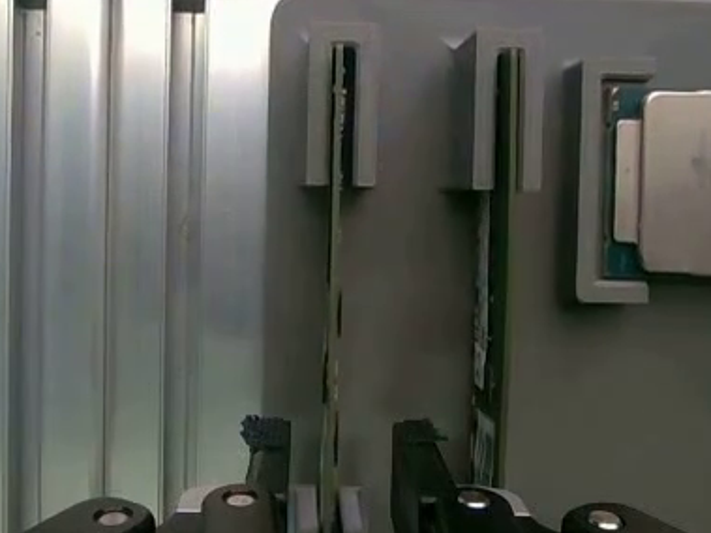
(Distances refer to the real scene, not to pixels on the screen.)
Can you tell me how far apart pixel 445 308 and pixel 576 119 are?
0.055 metres

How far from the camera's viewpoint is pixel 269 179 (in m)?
0.181

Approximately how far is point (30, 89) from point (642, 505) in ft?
0.621

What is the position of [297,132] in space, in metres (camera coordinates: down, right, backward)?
(-0.033, -0.014, -0.180)

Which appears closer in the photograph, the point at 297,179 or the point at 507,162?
the point at 507,162

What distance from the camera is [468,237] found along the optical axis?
0.185 m

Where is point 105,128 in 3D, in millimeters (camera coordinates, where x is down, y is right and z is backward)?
(-35, -64, -183)

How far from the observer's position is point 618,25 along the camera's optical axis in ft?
0.610

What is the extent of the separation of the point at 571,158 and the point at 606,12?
0.040m

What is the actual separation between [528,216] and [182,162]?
0.289 ft

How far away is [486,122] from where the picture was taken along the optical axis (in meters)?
0.161

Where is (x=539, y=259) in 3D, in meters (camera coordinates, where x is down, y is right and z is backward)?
(-0.002, 0.045, -0.186)

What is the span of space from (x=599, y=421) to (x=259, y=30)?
130 mm

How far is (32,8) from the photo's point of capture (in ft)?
0.596

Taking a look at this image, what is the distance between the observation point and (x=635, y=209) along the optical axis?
176mm

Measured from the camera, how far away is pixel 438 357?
186 millimetres

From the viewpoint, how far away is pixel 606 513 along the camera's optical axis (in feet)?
0.353

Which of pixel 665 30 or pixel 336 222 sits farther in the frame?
pixel 665 30

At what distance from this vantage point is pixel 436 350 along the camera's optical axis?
0.611 feet

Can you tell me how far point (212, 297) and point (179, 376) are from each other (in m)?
0.023

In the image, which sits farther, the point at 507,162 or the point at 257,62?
the point at 257,62
